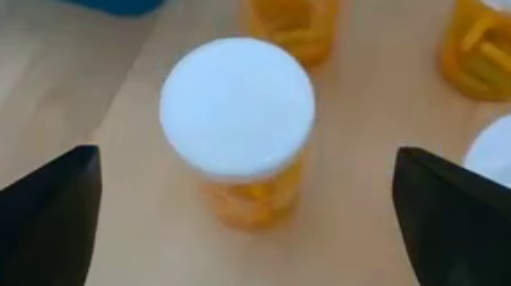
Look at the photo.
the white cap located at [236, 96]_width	1.7 inches
